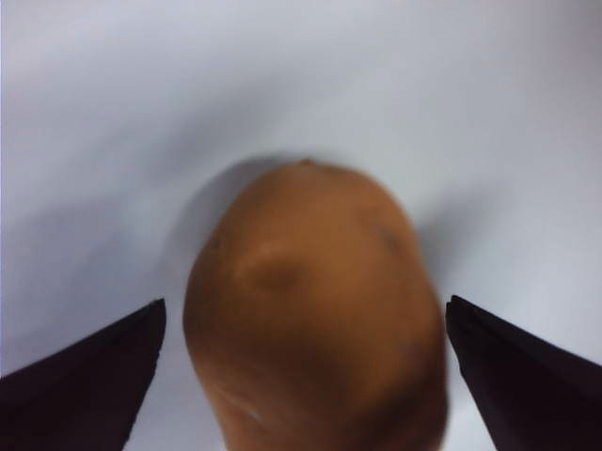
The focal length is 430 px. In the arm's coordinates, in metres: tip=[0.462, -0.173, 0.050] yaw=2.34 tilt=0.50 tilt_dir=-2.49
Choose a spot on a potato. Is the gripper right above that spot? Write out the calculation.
Potato: pixel (315, 311)
Going straight down, the gripper lands at: (307, 312)
Gap right in the picture: about 0.001 m
Gap up in the picture: about 0.002 m
Picture right, in the arm's axes = (cos(yaw), sin(yaw)) = (cos(2.34), sin(2.34)) = (-0.696, 0.718)
Picture up, in the arm's axes = (-sin(yaw), cos(yaw)) = (-0.718, -0.696)
Move = gap right * picture right + gap up * picture up = 0.001 * (-0.696, 0.718) + 0.002 * (-0.718, -0.696) = (-0.002, -0.001) m
Goal = tip + move = (0.462, -0.173) + (-0.002, -0.001) = (0.460, -0.174) m
Distance to move = sqrt((-0.002)^2 + (-0.001)^2) = 0.002 m
Lined up (within 0.02 m)? 0.002 < 0.02, so yes
